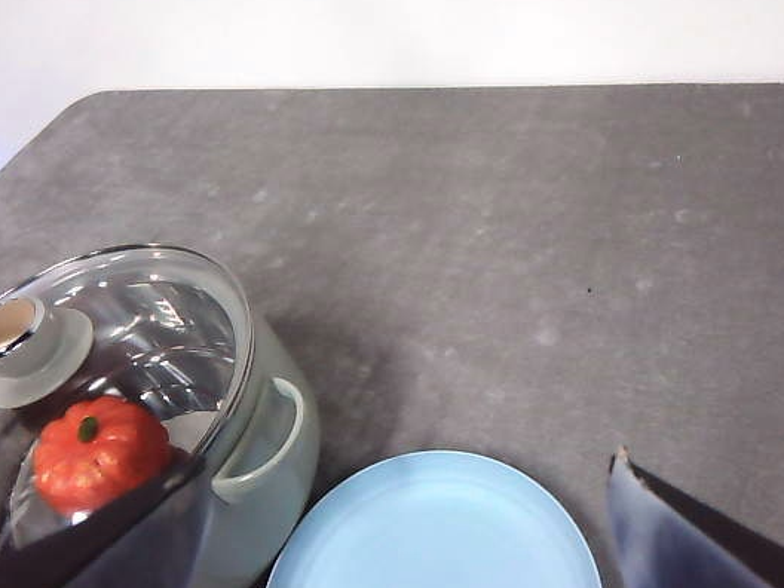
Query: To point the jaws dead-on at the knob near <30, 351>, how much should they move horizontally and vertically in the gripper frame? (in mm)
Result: 198 left; 59 down
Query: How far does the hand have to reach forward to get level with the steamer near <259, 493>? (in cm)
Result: 20.4
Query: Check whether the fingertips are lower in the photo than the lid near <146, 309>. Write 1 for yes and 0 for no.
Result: 1
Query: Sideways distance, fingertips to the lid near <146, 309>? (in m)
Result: 0.183 left
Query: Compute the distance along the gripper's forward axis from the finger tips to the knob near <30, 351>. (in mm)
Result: 213
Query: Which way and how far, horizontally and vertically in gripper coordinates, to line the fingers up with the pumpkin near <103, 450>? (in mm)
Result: 182 left; 132 down
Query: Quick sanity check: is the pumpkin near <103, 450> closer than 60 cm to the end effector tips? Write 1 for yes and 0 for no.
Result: 1
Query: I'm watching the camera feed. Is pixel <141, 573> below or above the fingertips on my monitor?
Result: below
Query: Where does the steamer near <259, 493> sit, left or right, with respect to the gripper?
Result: left
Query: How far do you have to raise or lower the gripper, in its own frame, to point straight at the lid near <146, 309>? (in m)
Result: 0.075 down
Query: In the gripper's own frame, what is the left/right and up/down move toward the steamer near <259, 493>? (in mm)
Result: 84 left; 141 down
